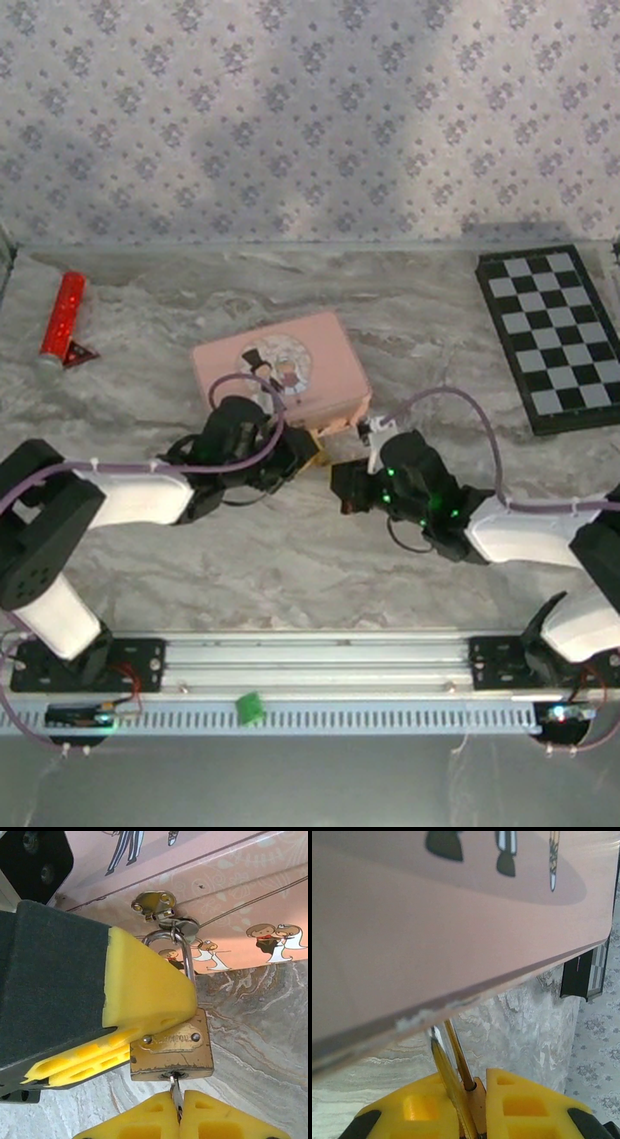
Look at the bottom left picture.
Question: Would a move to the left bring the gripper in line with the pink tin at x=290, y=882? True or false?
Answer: False.

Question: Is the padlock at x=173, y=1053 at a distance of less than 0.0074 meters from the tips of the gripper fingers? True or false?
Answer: False.

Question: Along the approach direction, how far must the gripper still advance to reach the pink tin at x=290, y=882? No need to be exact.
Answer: 0.05 meters.

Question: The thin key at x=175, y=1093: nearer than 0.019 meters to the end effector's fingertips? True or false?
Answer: True.

